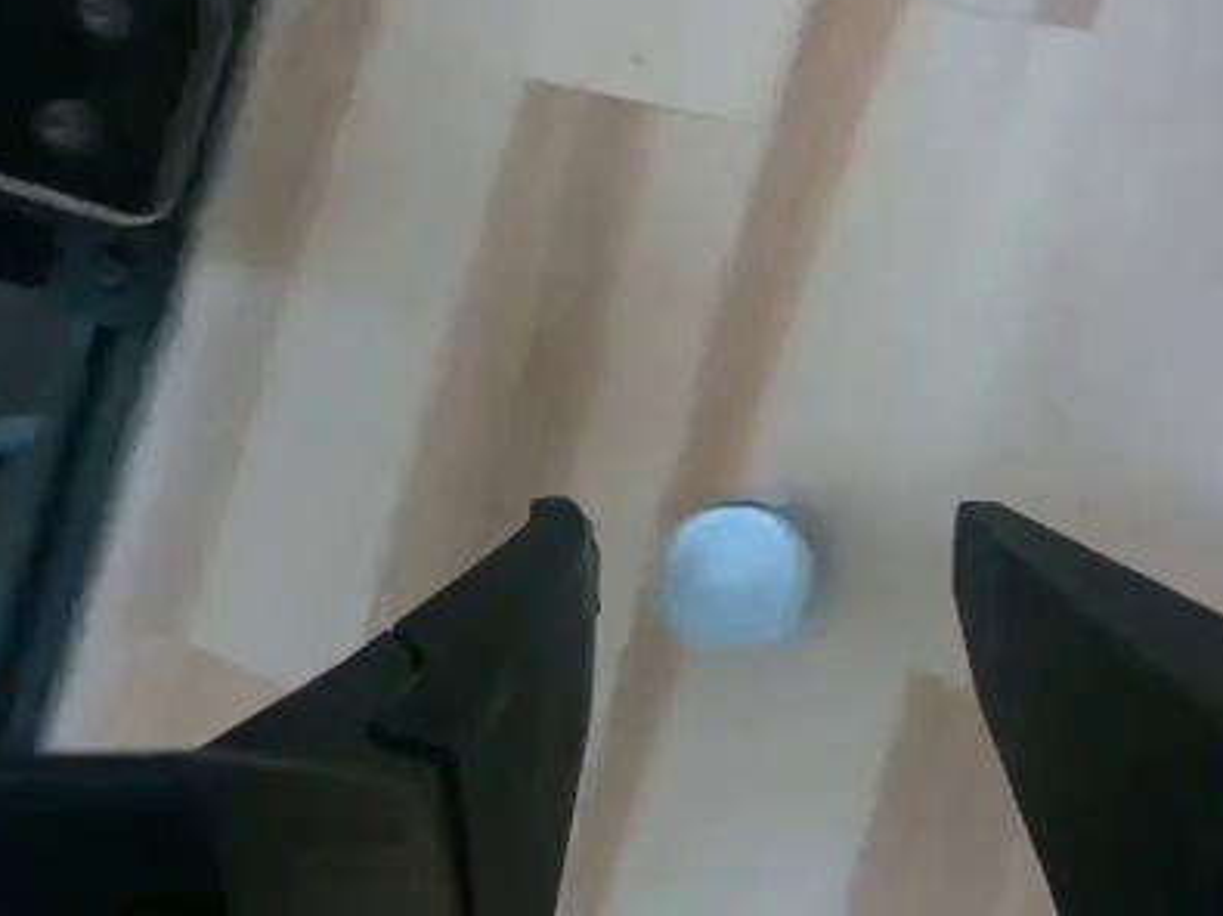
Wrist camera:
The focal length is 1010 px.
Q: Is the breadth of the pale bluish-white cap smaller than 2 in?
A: Yes
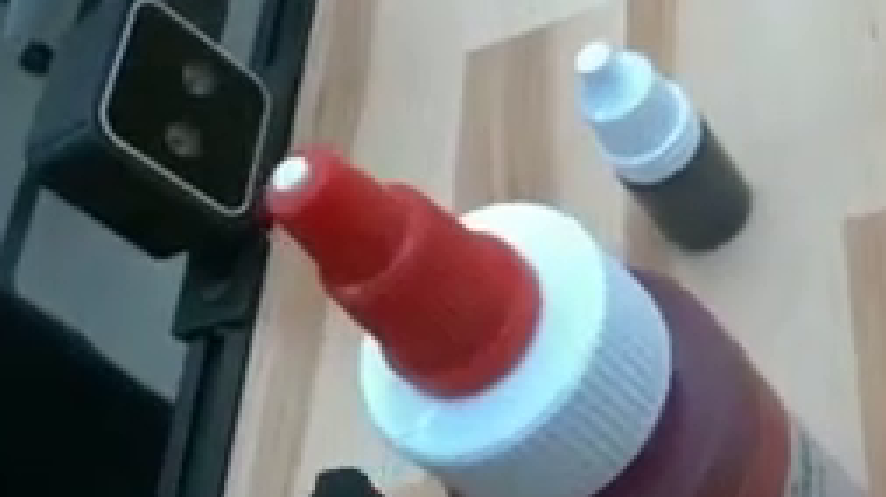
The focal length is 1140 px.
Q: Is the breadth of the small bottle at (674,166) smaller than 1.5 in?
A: Yes
